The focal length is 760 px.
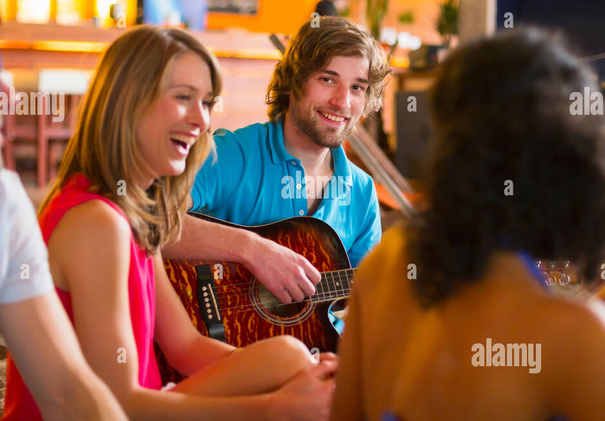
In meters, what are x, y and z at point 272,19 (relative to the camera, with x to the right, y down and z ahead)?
(-0.35, -2.22, 8.78)

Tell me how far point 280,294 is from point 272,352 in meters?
0.38

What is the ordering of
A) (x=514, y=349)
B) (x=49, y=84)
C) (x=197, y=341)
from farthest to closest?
1. (x=49, y=84)
2. (x=197, y=341)
3. (x=514, y=349)

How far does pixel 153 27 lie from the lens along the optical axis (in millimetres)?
1400

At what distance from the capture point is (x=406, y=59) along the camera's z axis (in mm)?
6101

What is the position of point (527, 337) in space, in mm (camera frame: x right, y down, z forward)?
(237, 134, 788)

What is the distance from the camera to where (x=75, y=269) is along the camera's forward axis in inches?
45.3

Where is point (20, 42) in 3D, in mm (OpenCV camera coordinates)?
(-1724, -1031, 4673)

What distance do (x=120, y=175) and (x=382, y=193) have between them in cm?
233

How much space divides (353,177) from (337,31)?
1.29 feet

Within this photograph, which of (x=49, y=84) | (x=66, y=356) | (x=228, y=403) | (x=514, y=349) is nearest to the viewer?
(x=514, y=349)

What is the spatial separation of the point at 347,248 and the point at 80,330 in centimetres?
103

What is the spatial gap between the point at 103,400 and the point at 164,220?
43cm

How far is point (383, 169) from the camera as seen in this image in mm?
1634

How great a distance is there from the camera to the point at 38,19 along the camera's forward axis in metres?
7.87

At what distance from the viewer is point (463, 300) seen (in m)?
0.86

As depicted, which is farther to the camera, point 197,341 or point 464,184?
point 197,341

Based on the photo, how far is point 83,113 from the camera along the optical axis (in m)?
1.34

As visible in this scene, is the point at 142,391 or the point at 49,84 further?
the point at 49,84

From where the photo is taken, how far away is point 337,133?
1989 millimetres

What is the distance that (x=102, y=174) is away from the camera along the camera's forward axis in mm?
1267

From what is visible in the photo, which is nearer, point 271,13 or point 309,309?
point 309,309

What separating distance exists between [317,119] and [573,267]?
2.44ft
